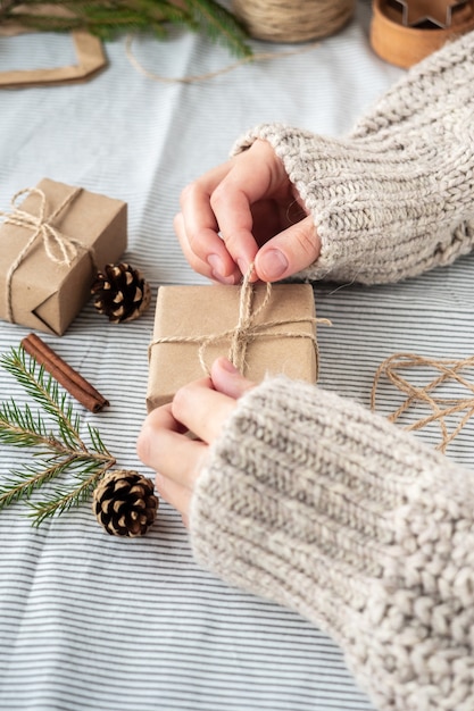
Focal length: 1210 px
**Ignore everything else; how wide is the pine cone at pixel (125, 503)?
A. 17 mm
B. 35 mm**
B

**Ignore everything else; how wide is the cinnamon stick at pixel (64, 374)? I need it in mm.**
11 mm

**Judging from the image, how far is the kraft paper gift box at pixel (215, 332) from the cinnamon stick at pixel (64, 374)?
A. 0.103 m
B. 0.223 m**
A

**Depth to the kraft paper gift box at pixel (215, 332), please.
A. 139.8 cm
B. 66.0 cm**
B

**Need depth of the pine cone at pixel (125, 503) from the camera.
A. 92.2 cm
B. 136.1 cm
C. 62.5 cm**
C

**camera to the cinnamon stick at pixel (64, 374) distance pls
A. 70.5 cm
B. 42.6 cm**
A

